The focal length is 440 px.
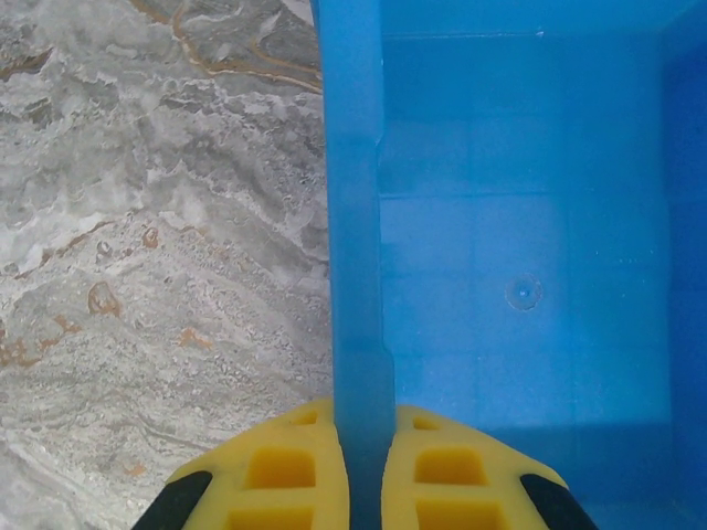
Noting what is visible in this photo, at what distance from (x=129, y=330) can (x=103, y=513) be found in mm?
81

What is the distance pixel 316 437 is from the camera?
0.241 ft

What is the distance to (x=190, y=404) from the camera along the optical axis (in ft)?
0.613

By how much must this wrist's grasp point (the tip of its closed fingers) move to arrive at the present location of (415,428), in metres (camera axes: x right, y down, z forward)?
(0.009, -0.006, -0.015)

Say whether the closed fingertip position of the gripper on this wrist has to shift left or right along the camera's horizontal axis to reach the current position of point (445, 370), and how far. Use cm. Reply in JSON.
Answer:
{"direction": "right", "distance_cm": 3.5}

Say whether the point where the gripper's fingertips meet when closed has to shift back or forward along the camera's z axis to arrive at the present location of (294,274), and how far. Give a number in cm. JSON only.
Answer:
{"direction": "forward", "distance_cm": 9.4}

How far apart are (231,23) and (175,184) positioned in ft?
0.243

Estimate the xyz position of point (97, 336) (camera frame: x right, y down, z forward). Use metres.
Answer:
(-0.113, 0.031, 0.186)

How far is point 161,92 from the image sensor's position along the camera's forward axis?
18.6 centimetres

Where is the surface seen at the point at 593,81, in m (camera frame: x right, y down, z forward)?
(0.100, -0.078, 0.182)

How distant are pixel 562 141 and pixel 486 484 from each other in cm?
16.1

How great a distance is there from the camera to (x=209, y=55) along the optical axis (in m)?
0.186

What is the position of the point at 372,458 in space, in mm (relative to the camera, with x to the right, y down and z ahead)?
(3, 36, 80)

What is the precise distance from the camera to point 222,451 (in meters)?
0.069

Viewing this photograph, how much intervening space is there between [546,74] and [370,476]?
0.175 m

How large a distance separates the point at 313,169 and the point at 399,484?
0.483 ft

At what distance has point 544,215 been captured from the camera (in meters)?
0.181

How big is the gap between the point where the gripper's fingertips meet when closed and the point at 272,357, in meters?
0.102

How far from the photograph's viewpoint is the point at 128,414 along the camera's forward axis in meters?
0.187

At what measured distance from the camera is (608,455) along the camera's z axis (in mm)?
180

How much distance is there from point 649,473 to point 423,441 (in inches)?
6.53

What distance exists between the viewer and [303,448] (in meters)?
0.070
